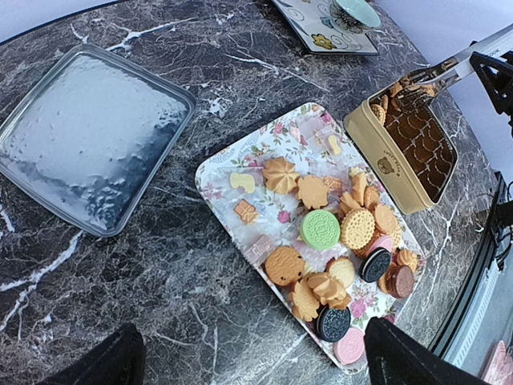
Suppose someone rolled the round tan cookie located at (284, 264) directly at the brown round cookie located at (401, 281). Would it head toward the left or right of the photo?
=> right
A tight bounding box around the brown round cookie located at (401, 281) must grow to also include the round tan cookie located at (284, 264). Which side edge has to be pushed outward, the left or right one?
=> left
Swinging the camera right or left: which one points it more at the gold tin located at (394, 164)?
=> right
